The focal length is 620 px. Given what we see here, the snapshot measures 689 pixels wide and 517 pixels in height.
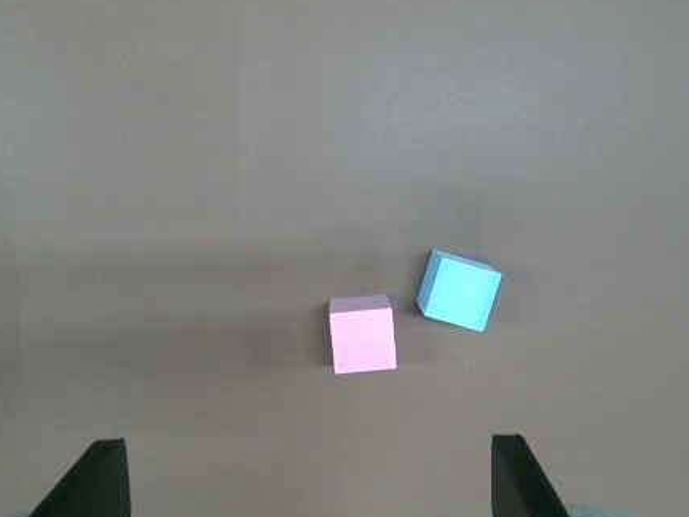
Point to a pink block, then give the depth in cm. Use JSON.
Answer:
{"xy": [361, 334], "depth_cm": 59.6}

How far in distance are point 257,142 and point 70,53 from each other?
208 millimetres

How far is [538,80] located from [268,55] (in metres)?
0.275

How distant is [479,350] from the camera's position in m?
0.659

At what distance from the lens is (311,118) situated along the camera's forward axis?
24.51 inches

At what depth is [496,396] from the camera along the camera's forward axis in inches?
26.25

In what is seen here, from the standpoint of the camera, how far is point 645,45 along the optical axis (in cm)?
61.0

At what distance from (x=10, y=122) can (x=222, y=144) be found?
8.59 inches

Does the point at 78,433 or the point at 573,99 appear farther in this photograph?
the point at 78,433

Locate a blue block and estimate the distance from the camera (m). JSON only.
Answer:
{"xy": [460, 289], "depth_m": 0.593}

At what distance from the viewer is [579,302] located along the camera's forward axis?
0.651m

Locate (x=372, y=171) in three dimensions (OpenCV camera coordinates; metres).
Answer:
(0.028, -0.090, 0.631)

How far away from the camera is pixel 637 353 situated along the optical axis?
25.95 inches

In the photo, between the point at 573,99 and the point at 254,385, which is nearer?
the point at 573,99

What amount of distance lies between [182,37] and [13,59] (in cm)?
17.4

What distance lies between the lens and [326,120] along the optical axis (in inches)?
24.51

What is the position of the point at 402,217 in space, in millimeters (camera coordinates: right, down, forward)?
(60, -42, 638)

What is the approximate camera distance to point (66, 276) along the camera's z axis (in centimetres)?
64.7
